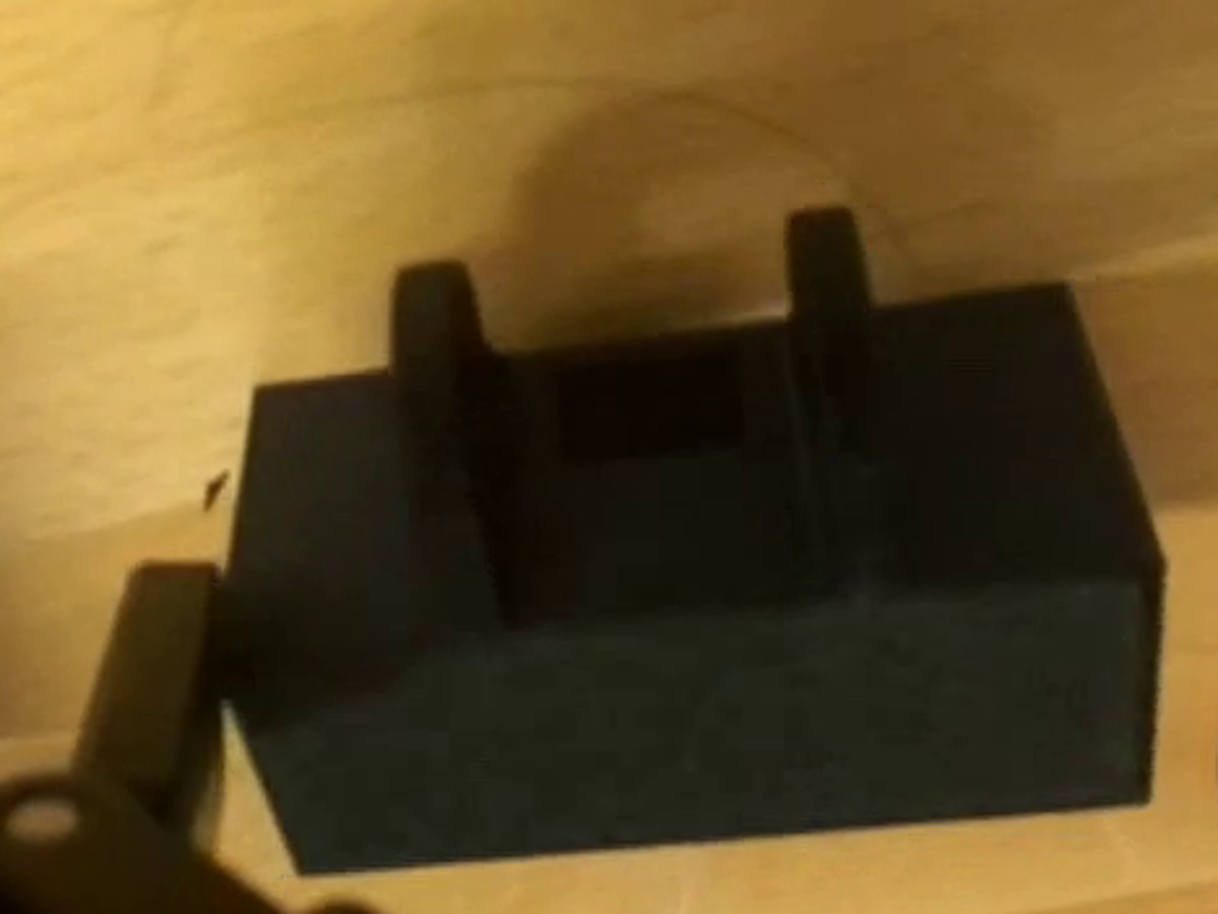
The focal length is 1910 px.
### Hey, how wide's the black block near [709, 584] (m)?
0.041 meters

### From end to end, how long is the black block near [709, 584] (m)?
0.072 meters

